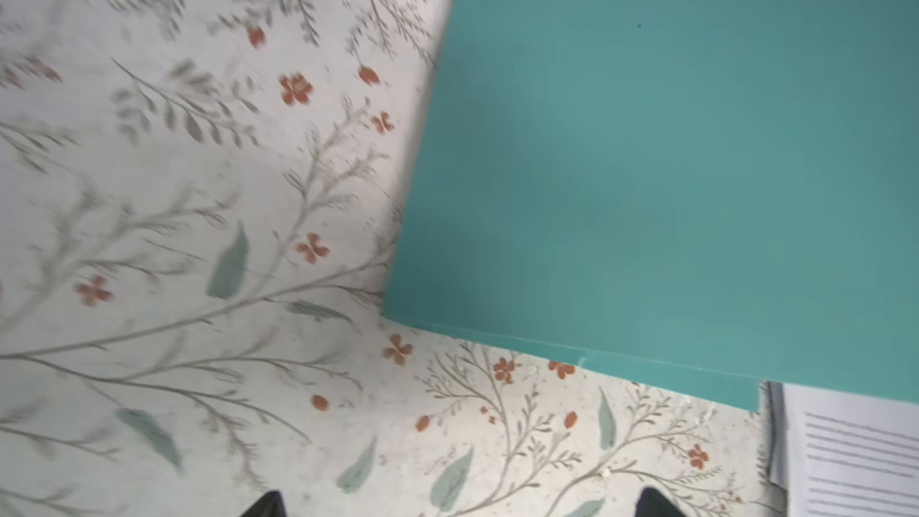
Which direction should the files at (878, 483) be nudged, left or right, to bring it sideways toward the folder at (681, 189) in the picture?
Left
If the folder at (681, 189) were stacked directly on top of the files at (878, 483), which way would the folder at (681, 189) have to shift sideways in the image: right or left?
Right
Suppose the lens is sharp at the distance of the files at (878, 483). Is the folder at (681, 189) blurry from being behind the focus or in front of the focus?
In front of the focus
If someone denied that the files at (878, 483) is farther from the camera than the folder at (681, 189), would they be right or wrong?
Wrong
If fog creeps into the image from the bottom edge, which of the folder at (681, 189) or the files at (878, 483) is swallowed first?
The files
